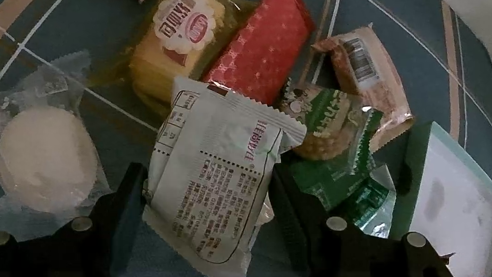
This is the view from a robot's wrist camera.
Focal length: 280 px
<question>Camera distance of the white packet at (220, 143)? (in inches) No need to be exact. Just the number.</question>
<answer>4</answer>
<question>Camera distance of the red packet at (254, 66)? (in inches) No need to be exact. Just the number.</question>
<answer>7</answer>
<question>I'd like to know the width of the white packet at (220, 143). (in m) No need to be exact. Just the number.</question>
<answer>0.05</answer>
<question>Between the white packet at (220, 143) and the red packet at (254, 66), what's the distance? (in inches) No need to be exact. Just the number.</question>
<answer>3</answer>
